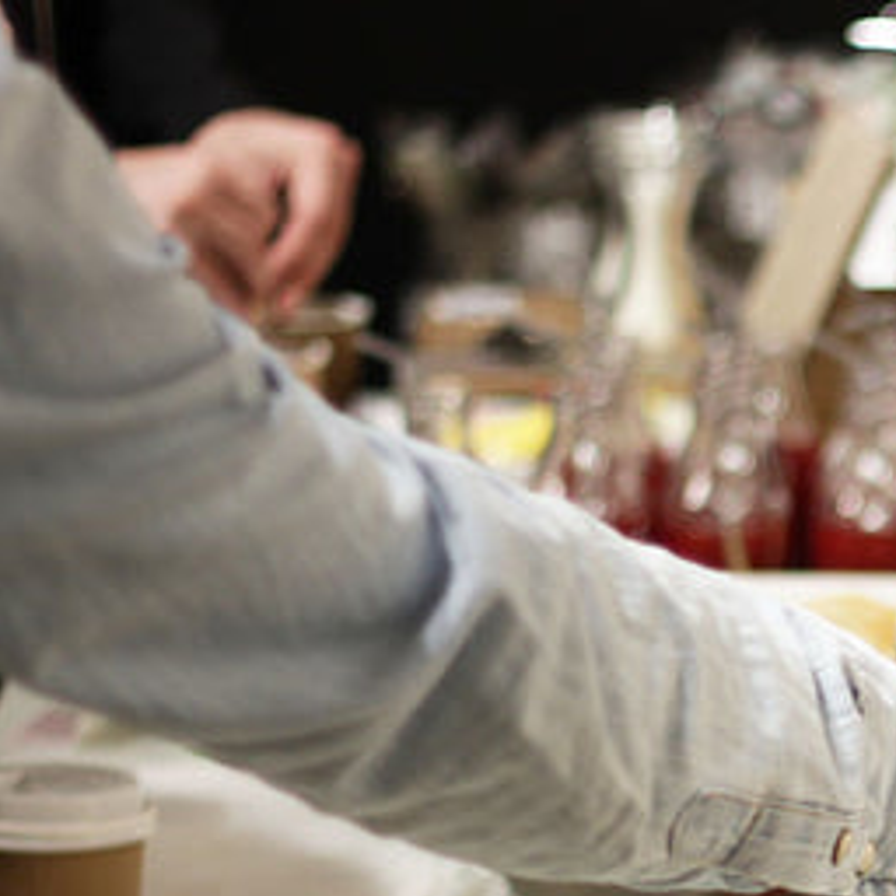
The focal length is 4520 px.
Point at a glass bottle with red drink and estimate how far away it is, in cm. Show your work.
Pixel: (876, 467)
Edge pixels: (873, 568), (890, 327)
Apparent size = √((890 − 873)² + (568 − 327)²) = 242 px
Real size ≈ 13.5 cm
Depth = focal length × real size / apparent size = 4520 × 13.5 / 242 = 252.1 cm
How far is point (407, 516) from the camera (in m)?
1.34
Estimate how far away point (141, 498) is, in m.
1.29
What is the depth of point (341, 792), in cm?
136.3
